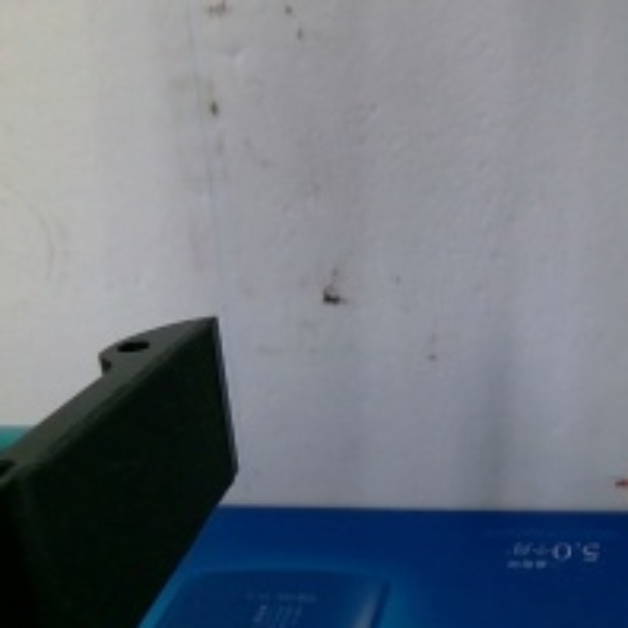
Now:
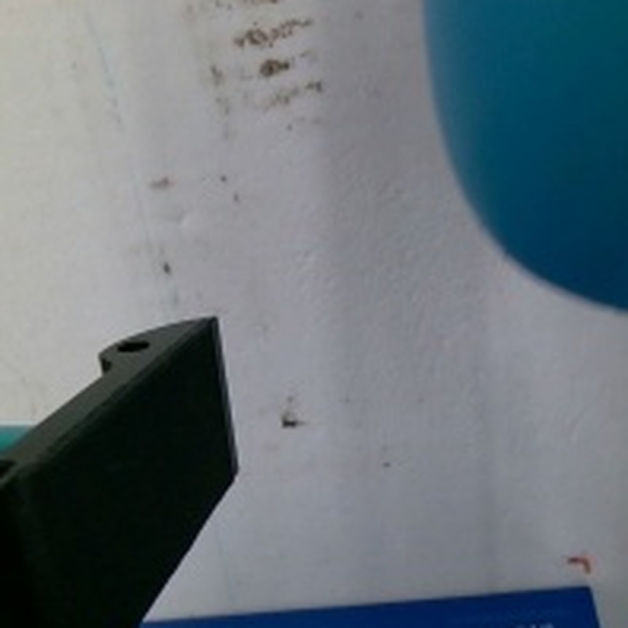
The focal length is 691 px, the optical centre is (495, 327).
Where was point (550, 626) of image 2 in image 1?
[596, 546]
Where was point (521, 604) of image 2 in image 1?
[563, 523]
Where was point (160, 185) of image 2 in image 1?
[216, 10]
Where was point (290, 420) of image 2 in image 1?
[332, 296]
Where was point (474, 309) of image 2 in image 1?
[550, 190]
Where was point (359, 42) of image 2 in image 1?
out of view
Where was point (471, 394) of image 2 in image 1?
[534, 287]
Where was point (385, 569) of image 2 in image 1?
[417, 472]
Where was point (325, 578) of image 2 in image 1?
[351, 476]
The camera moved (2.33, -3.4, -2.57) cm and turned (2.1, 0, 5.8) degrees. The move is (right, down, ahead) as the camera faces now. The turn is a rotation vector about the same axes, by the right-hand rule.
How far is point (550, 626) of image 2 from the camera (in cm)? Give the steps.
Same point in image 1: (596, 546)
Lens distortion: small
Without the rotation = (596, 546) rotated by (-2.1, 0, -5.8) degrees = (620, 563)
Shift in x = 620 - 550 = 70 px
Pixels from centre = 620 - 495 = 125 px
Depth = (focal length * move right - pixels from centre * move ahead) / shift = (691 * 2.33 - 125 * (-2.57)) / 70 = (1610.03 - (-321.25)) / 70 = 1931.28 / 70 = 27.6 cm
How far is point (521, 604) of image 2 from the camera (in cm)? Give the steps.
Same point in image 1: (563, 523)
Lens distortion: small
Without the rotation = (563, 523) rotated by (-2.1, 0, -5.8) degrees = (585, 543)
Shift in x = 585 - 521 = 64 px
Pixels from centre = 585 - 495 = 90 px
Depth = (focal length * move right - pixels from centre * move ahead) / shift = (691 * 2.33 - 90 * (-2.57)) / 64 = (1610.03 - (-231.3)) / 64 = 1841.33 / 64 = 28.8 cm
